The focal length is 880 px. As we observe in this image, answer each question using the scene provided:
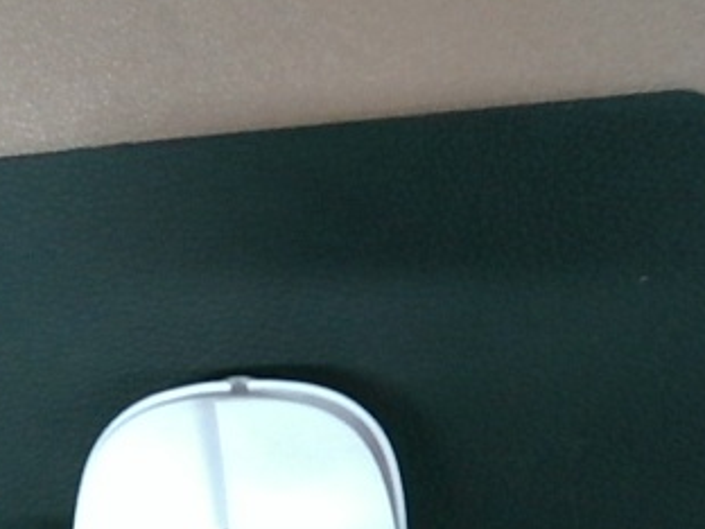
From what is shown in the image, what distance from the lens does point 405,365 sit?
15.9 centimetres

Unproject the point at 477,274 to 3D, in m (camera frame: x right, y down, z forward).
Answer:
(0.022, 0.002, 0.158)

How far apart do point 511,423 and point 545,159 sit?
0.157 feet

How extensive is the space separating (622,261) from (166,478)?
8.8 cm

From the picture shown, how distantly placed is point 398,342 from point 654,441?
51 mm

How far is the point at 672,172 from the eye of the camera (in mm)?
158

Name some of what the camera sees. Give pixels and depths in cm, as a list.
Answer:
- white mouse (240,489): 13.3 cm

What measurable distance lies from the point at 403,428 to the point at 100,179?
70 mm

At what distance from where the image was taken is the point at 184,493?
0.132 metres

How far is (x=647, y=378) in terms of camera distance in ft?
0.529

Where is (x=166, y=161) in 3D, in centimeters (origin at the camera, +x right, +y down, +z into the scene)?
(-3.3, -1.8, 15.3)

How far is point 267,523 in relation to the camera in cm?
13.3

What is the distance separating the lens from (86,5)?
0.151 meters

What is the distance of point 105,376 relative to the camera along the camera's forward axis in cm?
15.7

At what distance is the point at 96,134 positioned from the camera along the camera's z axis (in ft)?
0.503
